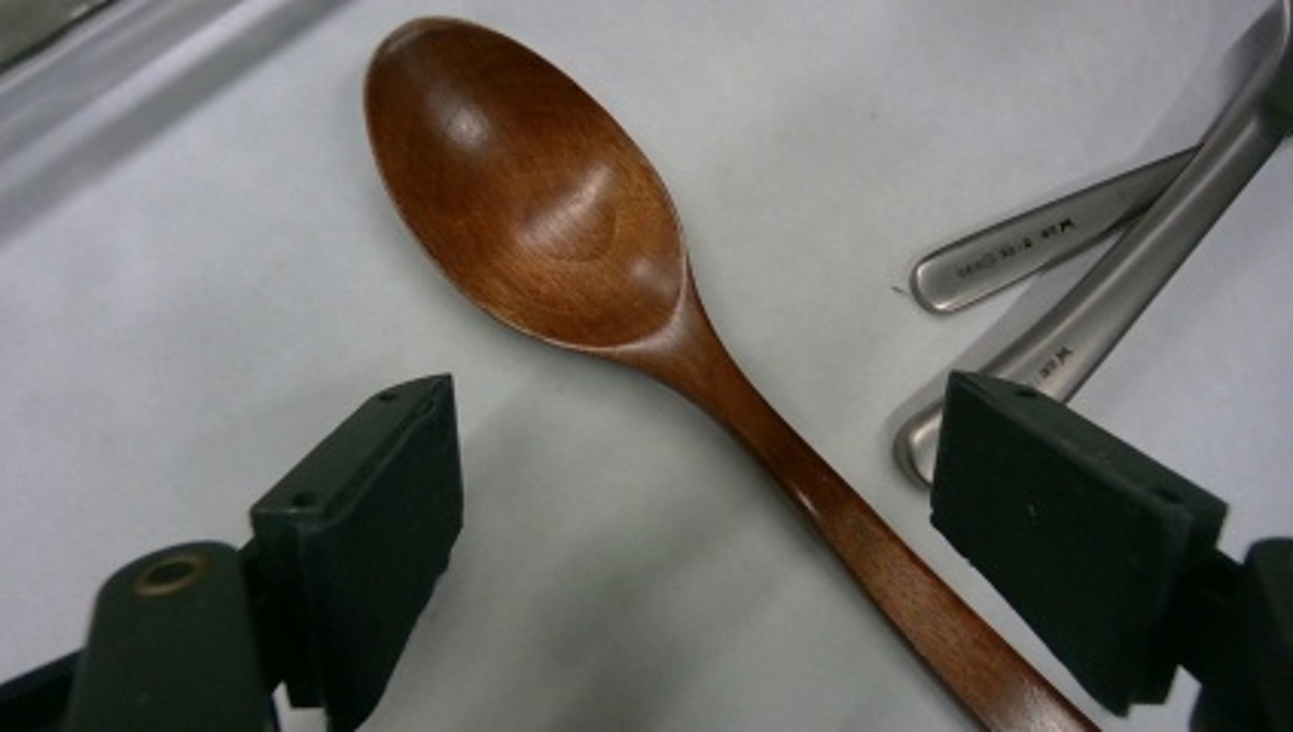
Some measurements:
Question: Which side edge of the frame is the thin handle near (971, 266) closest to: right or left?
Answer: right

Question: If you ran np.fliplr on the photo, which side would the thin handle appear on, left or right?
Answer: left

